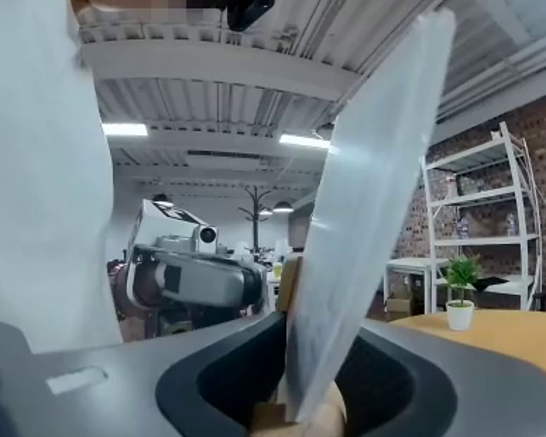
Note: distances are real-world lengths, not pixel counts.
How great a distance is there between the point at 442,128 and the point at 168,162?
562.5 cm

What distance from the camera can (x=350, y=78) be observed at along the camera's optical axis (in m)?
2.048

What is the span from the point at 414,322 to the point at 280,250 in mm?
1607

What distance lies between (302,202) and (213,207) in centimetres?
231.2

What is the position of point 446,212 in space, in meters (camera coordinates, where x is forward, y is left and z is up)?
(2.228, -2.269, 0.070)

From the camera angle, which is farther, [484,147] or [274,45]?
[274,45]

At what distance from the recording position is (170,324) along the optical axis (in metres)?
0.191

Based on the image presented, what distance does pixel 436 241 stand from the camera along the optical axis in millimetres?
1822

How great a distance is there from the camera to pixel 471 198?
1.425 metres

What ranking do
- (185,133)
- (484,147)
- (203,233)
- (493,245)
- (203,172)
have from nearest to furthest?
(203,233) < (484,147) < (493,245) < (185,133) < (203,172)

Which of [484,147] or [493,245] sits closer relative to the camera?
[484,147]

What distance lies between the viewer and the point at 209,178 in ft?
17.164

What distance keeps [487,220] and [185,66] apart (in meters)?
3.580

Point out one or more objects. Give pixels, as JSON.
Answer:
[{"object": "card", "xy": [368, 210]}]

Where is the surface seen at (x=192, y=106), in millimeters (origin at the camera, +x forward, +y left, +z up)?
(2930, 1240, 1635)

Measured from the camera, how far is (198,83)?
7.980 ft

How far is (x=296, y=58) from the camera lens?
1.924 m

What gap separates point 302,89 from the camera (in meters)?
2.043
